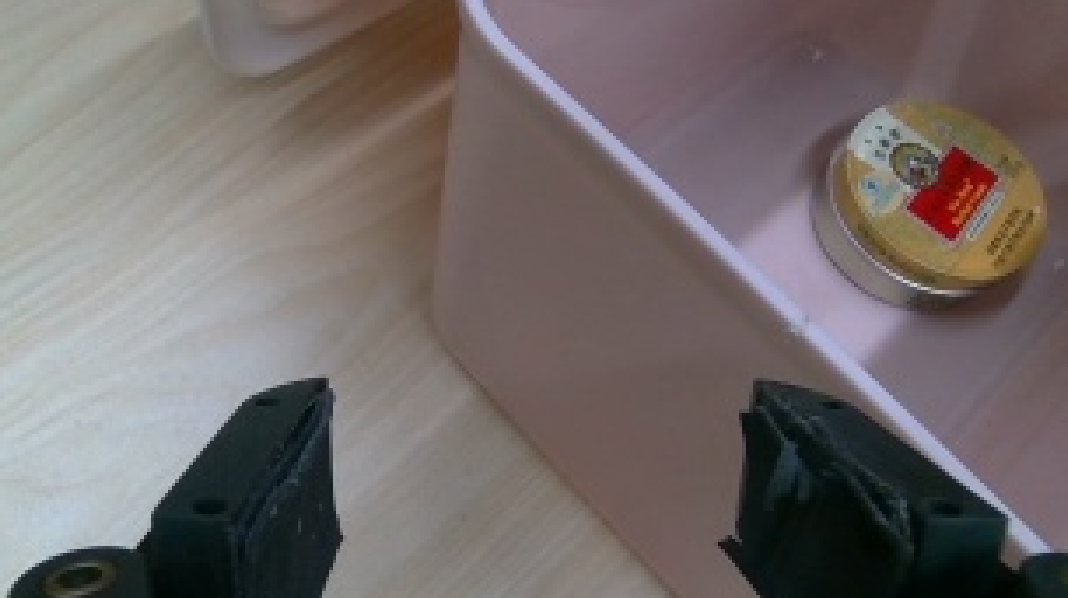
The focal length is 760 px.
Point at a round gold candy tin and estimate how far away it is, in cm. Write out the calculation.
Location: (926, 204)
Edges: (836, 161), (1030, 258)
Span in the image = sqrt((1030 - 836)**2 + (258 - 161)**2) = 217 px
True span ~ 6.9 cm
Depth = focal length * true span / span in the image = 760 * 6.9 / 217 = 24.2 cm
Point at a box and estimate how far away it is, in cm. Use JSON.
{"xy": [663, 99], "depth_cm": 27.6}
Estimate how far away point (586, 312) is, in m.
0.150
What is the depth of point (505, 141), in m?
0.132
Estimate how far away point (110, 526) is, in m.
0.206
